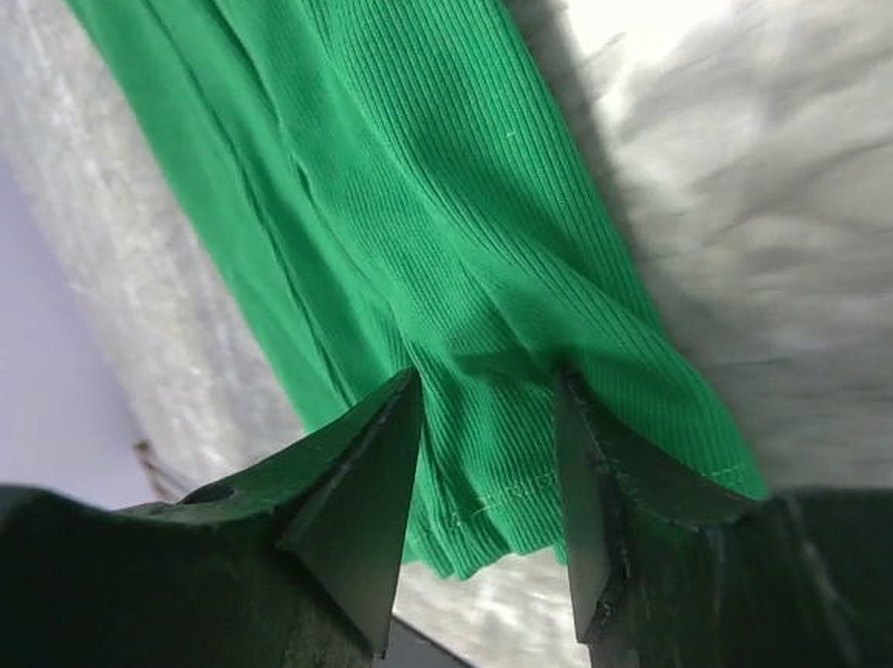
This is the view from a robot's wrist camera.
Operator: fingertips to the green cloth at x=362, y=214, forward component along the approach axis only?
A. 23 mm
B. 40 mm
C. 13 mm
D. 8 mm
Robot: B
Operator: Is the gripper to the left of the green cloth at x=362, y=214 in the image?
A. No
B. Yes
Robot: A
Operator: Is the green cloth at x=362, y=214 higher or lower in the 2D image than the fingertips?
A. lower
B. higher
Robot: B
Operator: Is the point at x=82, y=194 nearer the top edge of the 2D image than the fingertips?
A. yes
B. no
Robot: A
